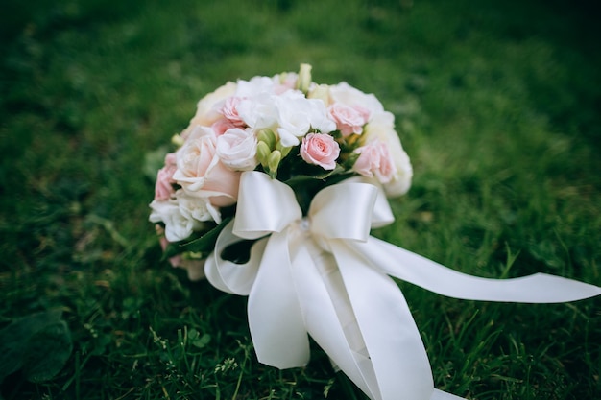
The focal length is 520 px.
How long do you think the white rose seen at column 395, row 149 is?
(A) 71 millimeters (B) 113 millimeters
(A)
Whats the length of the pink rose seen at column 205, row 170
(A) 37 millimeters (B) 58 millimeters (C) 23 millimeters (D) 91 millimeters
(B)
Checking: how far is the white rose seen at column 395, row 149 from my camera right now?
(A) 441 millimeters (B) 291 millimeters
(A)
Judging by the image, how wide do you think the ribbon loop seen at column 264, row 206 is?
(A) 50 millimeters (B) 177 millimeters (C) 94 millimeters
(A)
